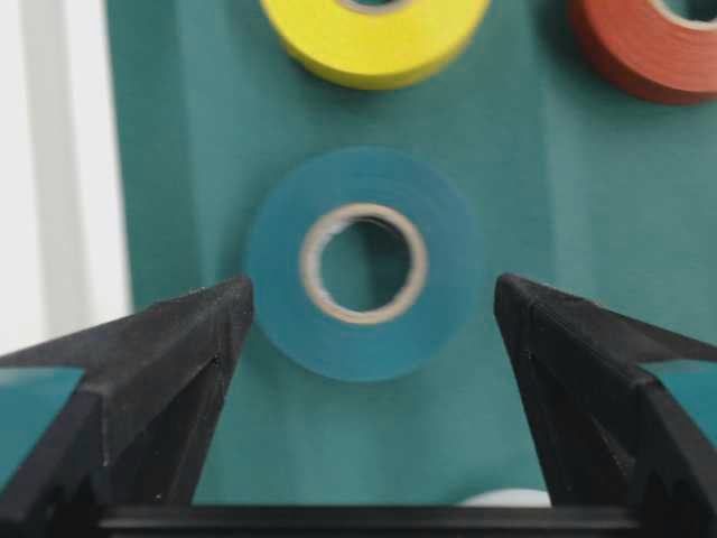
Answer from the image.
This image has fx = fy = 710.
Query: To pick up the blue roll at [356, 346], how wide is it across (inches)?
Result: 2.7
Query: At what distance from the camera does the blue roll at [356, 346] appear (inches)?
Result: 8.5
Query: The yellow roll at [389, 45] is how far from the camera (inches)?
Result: 8.5
